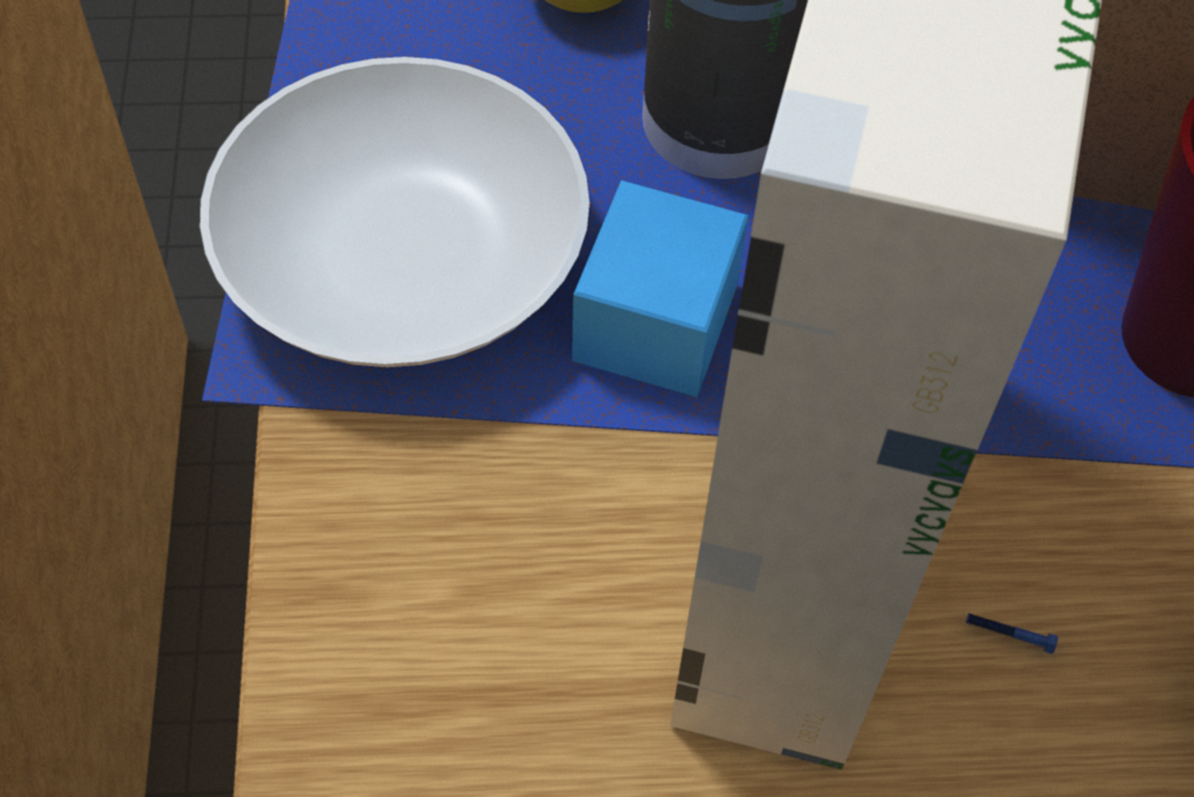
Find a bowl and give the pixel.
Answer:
(395, 211)

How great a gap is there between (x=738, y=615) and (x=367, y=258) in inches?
9.41

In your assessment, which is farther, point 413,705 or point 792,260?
point 413,705

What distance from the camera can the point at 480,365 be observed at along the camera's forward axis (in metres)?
0.62

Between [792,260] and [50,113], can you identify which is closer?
[792,260]

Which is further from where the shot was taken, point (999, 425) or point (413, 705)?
point (999, 425)

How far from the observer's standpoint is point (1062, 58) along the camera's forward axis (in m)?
0.33

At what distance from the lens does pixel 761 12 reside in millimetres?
594

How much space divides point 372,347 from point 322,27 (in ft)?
0.55

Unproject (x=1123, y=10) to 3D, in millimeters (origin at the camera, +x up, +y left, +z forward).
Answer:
(133, -180, 587)

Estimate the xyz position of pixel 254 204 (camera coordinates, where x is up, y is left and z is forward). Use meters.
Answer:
(0.072, 0.128, 0.637)

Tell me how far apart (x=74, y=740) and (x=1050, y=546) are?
0.65 metres

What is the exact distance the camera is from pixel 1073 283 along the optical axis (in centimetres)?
64.7

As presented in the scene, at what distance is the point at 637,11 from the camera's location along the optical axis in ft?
2.35

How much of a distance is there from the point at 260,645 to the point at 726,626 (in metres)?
0.17

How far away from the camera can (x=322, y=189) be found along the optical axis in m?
0.66

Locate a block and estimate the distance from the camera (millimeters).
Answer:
(658, 287), 588 millimeters

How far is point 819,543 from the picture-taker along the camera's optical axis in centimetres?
42.4

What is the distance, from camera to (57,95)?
1.02 m
